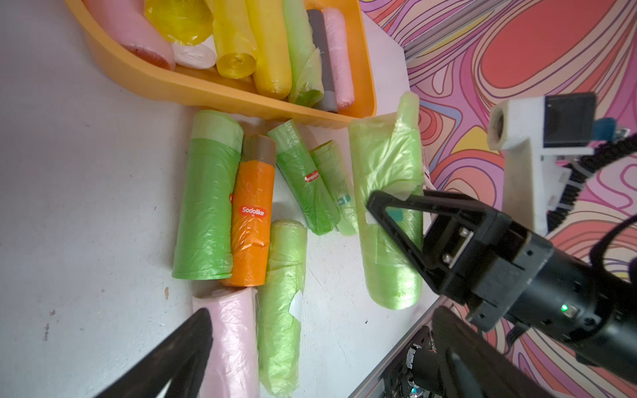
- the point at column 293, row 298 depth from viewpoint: 0.234 meters
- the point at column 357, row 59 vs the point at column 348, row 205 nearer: the point at column 348, row 205
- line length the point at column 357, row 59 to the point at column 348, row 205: 0.235 meters
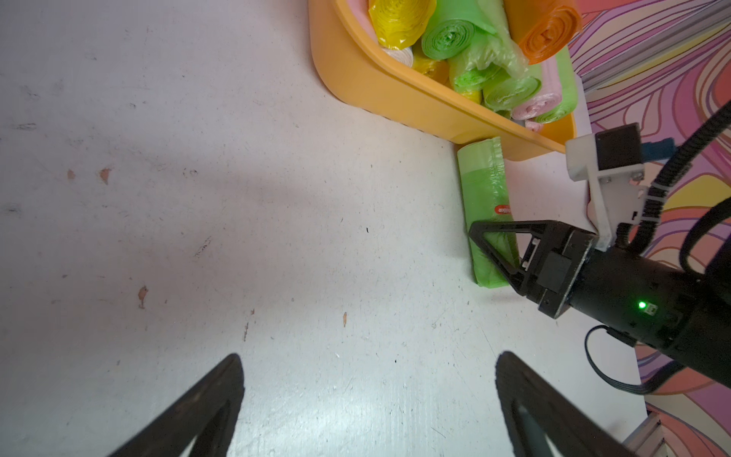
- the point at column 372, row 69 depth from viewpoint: 0.169 meters
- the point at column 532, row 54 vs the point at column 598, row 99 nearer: the point at column 532, row 54
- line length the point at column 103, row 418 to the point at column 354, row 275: 0.150 meters
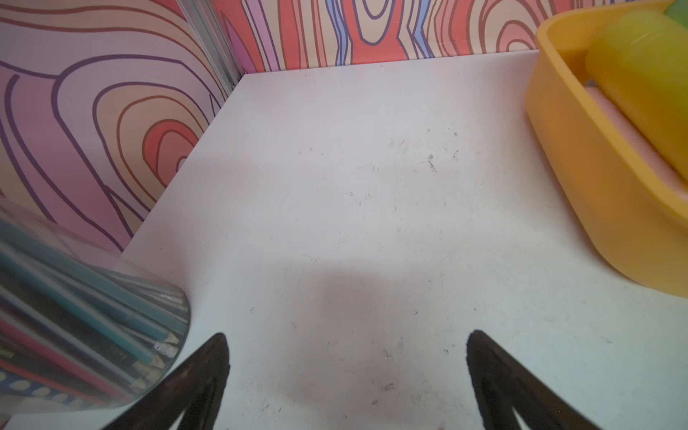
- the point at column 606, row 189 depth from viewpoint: 0.149 meters
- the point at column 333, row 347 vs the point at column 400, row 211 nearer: the point at column 333, row 347
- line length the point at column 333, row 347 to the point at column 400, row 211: 0.118 meters
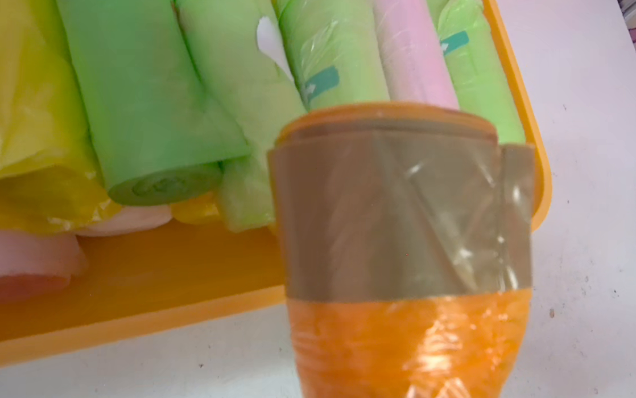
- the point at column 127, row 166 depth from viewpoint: 0.158 meters
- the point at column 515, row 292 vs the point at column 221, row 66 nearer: the point at column 515, row 292
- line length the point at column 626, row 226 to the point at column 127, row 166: 0.459 meters
